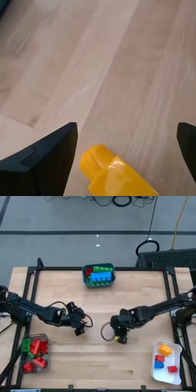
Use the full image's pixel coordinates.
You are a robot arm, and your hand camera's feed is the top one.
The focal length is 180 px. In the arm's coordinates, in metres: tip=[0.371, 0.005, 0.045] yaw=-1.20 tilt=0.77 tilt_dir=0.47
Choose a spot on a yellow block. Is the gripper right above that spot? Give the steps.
Yellow block: pixel (116, 177)
Spot straight below the gripper: (127, 147)
Gap right in the picture ≈ -0.008 m
Gap up in the picture ≈ -0.025 m
Picture right, in the arm's axes = (cos(yaw), sin(yaw)) = (cos(-1.20), sin(-1.20)) = (0.362, -0.932)
Picture up, in the arm's axes = (-sin(yaw), cos(yaw)) = (0.932, 0.362)
Move = gap right · picture right + gap up · picture up = -0.008 · (0.362, -0.932) + (-0.025) · (0.932, 0.362) = (-0.026, -0.002) m
Goal = tip + move = (0.371, 0.005) + (-0.026, -0.002) = (0.345, 0.003) m
Distance to move = √((-0.026)² + (-0.002)²) = 0.026 m
Lined up (within 0.02 m)? 0.026 ≥ 0.02, so no
